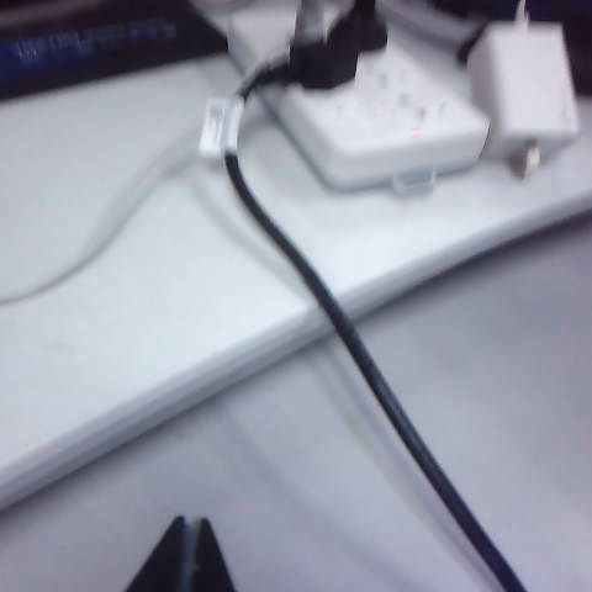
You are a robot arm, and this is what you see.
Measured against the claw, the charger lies right.
